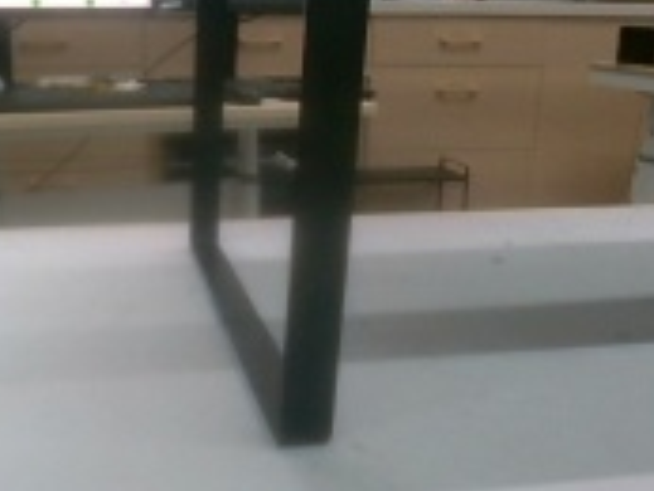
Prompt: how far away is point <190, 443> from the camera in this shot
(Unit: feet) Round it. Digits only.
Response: 1

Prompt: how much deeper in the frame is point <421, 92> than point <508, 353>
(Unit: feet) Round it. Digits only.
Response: 7

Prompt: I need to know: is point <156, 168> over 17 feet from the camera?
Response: No.

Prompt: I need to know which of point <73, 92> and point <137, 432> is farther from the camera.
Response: point <73, 92>

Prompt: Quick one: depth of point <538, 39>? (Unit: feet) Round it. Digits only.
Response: 9

